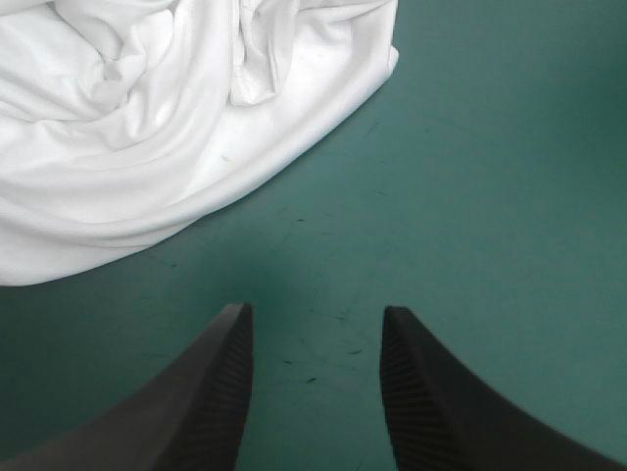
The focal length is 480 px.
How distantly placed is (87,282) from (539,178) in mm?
305

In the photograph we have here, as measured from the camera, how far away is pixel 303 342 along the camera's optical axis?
12.06 inches

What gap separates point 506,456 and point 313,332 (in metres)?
0.251

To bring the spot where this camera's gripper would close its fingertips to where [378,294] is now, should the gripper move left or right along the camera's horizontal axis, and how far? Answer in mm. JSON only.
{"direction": "right", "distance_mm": 42}

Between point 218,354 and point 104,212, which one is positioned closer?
point 218,354

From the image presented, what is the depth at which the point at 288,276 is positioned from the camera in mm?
309

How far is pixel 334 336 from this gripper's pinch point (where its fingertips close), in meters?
0.194

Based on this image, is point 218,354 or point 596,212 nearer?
point 218,354

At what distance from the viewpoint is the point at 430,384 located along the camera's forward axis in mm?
84

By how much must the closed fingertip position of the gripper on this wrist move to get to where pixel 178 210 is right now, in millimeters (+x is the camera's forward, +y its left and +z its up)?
(171, 82, 33)

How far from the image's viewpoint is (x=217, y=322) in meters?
0.106

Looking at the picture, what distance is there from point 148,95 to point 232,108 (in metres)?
0.052

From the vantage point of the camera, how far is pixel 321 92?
322 mm

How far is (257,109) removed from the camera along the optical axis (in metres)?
0.318

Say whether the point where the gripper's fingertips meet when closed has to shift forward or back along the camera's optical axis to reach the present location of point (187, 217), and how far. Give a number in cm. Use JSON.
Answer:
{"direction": "forward", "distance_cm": 17.4}

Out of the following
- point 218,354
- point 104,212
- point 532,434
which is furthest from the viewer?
point 104,212

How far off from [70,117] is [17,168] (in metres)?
0.043

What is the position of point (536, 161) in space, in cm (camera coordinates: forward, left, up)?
(34.4, -15.8, 3.6)

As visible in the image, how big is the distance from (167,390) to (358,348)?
9.61 inches

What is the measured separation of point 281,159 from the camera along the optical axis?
0.307 metres

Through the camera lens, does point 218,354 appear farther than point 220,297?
No

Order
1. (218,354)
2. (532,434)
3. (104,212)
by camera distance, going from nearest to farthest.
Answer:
(532,434)
(218,354)
(104,212)

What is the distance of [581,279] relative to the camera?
34.0cm

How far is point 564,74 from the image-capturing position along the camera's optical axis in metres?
0.356

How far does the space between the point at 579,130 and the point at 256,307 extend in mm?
261

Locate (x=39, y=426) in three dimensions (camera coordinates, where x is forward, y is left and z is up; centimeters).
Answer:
(27.8, 15.6, -12.2)

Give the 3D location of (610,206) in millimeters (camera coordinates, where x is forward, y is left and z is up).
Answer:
(349, -213, 4)
